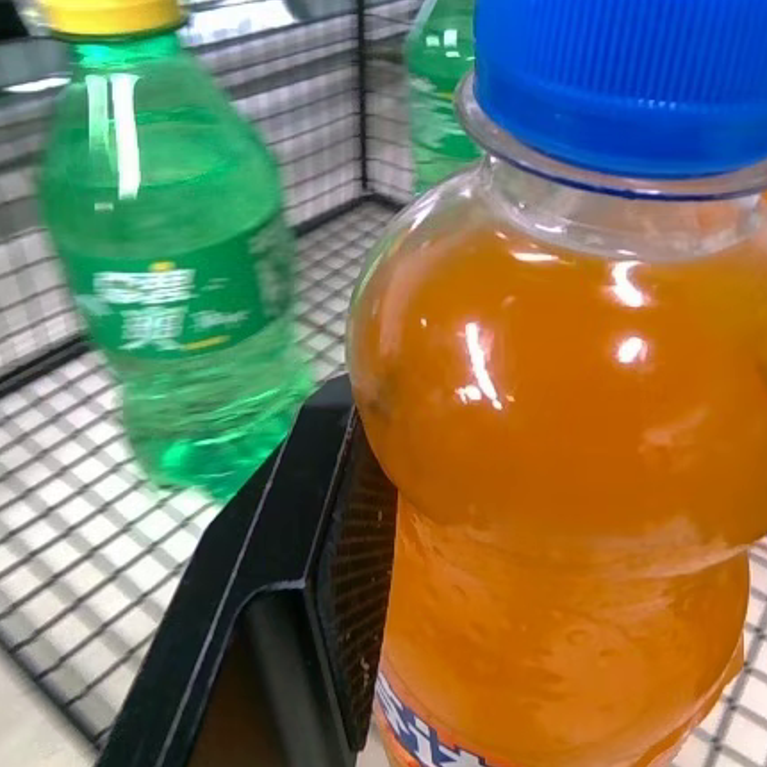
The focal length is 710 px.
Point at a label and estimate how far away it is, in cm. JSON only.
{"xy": [198, 302], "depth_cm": 18.2}
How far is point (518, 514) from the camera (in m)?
0.064
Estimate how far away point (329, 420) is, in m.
0.076
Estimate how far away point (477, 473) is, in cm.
6.4
